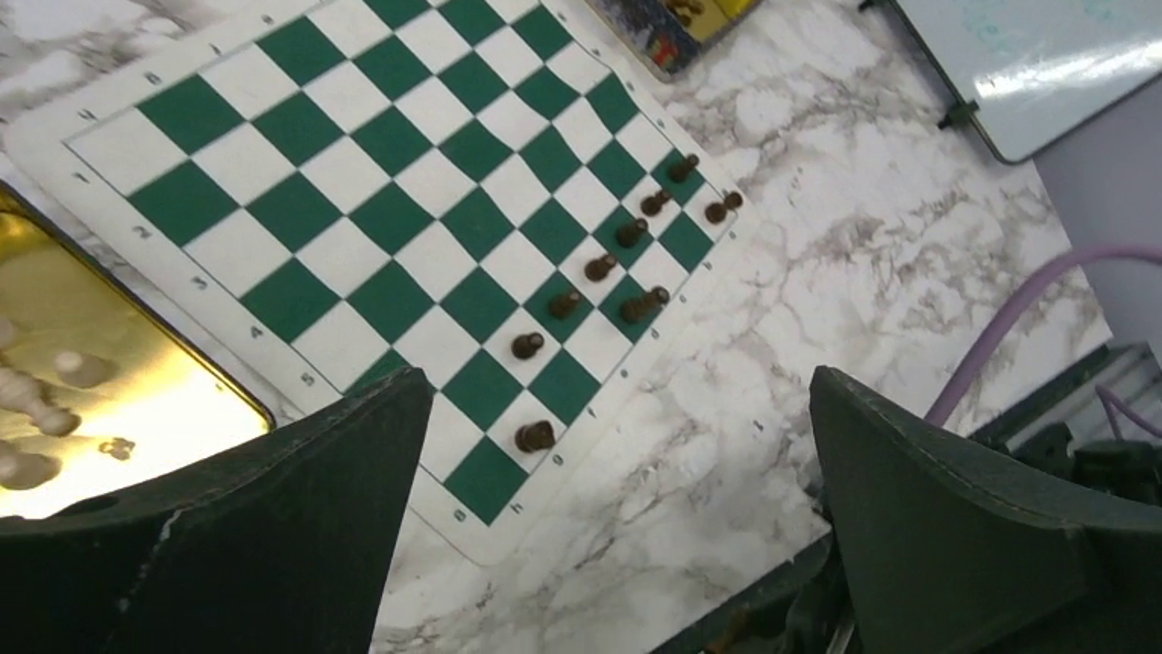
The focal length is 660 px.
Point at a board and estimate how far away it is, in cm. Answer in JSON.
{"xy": [363, 169], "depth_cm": 39.5}
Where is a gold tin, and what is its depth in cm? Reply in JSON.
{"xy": [167, 411], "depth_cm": 31.6}
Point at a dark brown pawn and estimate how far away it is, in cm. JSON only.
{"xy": [533, 440], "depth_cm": 37.5}
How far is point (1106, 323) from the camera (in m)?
0.75
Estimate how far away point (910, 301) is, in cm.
59.9
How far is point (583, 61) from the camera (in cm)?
49.3
